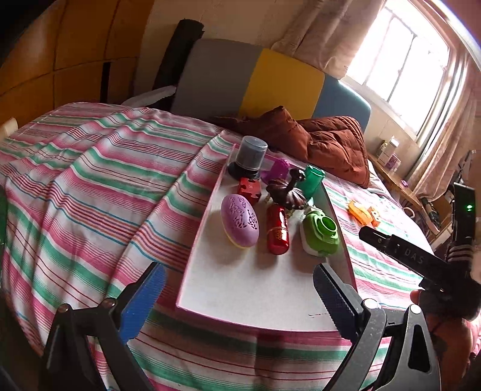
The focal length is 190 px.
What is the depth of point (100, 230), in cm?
16.8
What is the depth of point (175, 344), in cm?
11.8
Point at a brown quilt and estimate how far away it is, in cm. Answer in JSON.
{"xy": [329, 143], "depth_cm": 47.9}
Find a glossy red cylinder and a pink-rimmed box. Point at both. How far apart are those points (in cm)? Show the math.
Glossy red cylinder: pixel (278, 234), depth: about 21.1 cm
Pink-rimmed box: pixel (251, 289), depth: about 17.6 cm
Offset across the image: about 6.2 cm
Depth offset = 21.1 - 17.6 = 3.5 cm
Distance = sqrt(offset across the image^2 + depth offset^2) = sqrt(6.2^2 + 3.5^2) = 7.1 cm
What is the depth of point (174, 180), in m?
0.261
